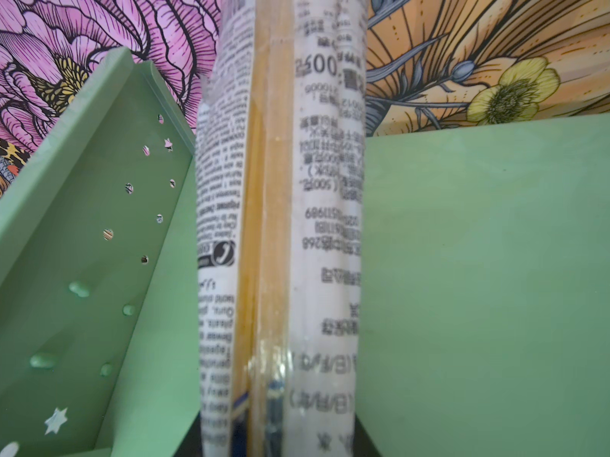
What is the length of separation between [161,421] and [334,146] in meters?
0.142

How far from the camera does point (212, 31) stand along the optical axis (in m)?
0.192

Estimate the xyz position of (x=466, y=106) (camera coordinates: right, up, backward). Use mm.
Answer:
(135, 96, -242)

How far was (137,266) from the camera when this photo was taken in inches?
5.68

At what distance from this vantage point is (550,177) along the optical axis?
0.529ft

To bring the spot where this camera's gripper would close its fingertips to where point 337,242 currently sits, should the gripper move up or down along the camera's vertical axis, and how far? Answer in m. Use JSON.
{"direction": "up", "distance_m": 0.051}

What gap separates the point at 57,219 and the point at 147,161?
0.227ft

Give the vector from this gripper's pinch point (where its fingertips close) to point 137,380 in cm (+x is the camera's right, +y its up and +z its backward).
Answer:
(-7.8, -2.2, -3.4)

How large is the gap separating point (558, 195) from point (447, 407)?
122mm

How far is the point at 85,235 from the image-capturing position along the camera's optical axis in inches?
4.42

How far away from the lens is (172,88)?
224 mm

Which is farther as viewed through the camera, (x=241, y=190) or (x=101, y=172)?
(x=101, y=172)

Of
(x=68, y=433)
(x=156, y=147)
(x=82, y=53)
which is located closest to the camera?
(x=68, y=433)

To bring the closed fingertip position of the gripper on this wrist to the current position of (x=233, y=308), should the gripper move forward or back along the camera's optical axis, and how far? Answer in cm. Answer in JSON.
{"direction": "back", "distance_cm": 2.2}

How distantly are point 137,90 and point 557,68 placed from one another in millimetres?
296

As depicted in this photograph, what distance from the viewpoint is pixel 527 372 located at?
4.60 inches

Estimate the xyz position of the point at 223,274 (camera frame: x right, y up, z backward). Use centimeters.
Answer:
(-2.4, -1.3, -7.2)

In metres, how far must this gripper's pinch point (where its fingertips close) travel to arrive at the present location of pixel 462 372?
0.084

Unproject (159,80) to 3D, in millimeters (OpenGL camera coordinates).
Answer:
(-95, 90, -161)

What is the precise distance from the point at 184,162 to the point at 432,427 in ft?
0.702

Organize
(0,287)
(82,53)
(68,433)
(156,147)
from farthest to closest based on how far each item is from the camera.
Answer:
(82,53) > (156,147) > (68,433) > (0,287)

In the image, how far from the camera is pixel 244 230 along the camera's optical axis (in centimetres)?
7.6

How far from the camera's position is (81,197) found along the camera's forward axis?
0.364ft

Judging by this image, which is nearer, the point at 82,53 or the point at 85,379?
the point at 85,379

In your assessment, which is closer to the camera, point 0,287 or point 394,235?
point 0,287

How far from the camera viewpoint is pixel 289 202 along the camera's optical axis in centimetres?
7.6

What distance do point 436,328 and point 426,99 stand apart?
0.613ft
